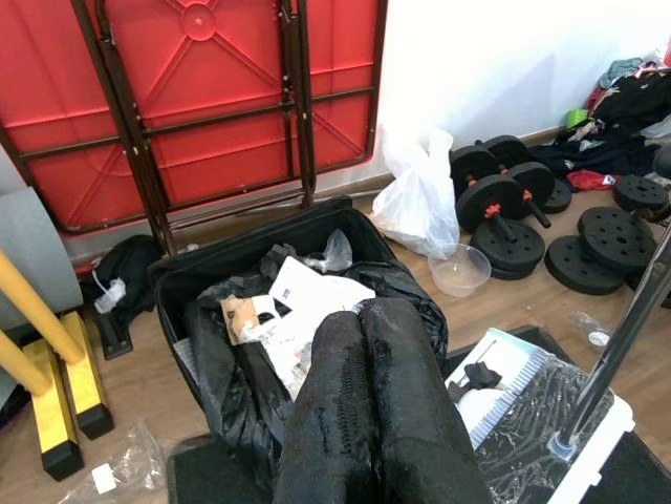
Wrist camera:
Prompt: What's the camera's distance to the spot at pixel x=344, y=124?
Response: 1.164 m

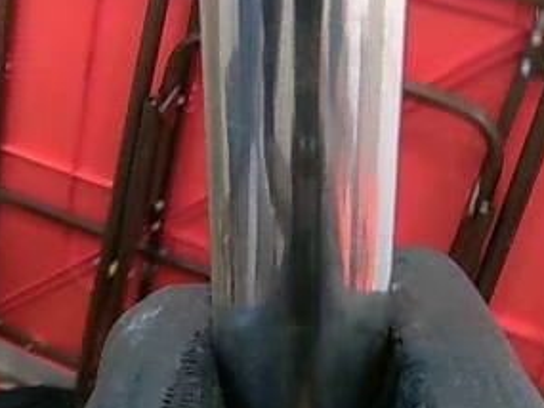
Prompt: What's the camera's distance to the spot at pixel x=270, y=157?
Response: 0.070 m

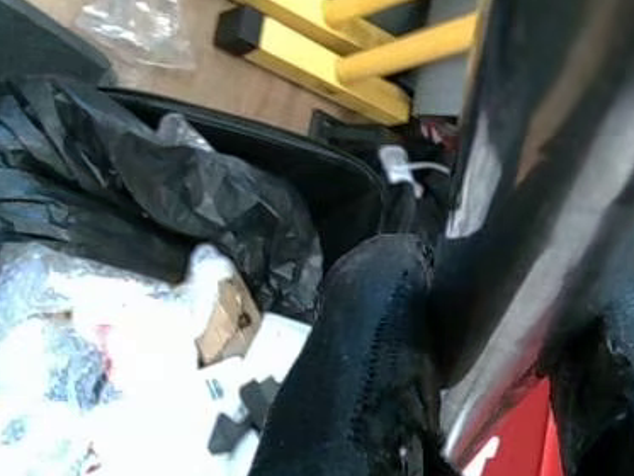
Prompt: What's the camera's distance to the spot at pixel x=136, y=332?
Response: 0.646 m

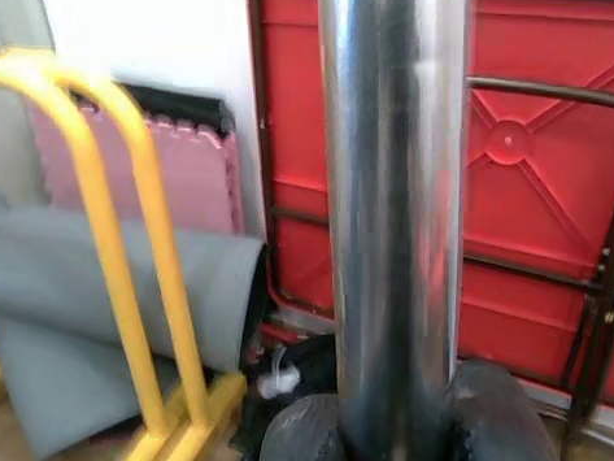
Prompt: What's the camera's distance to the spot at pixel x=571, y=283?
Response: 0.802 m

